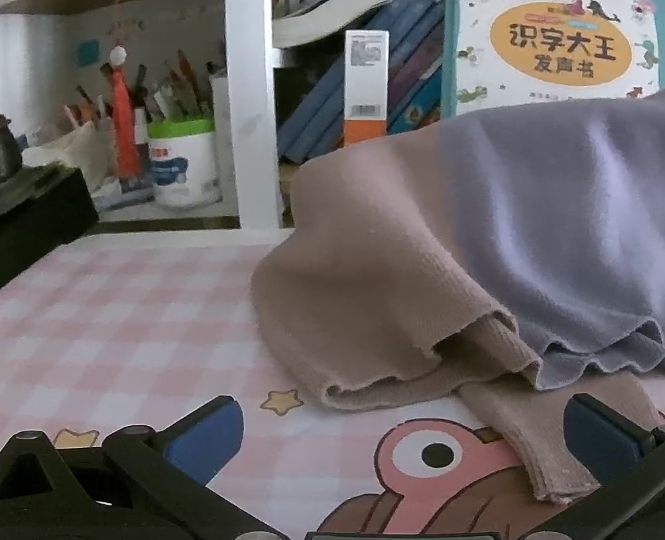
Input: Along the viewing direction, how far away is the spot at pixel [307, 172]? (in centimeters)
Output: around 33.0 cm
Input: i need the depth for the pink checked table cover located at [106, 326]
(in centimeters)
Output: around 31.7 cm
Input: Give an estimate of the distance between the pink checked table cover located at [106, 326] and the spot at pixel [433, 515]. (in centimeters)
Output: around 25.1 cm
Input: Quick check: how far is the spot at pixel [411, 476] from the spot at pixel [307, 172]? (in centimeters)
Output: around 21.2 cm
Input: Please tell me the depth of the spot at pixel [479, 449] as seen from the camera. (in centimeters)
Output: around 19.6 cm
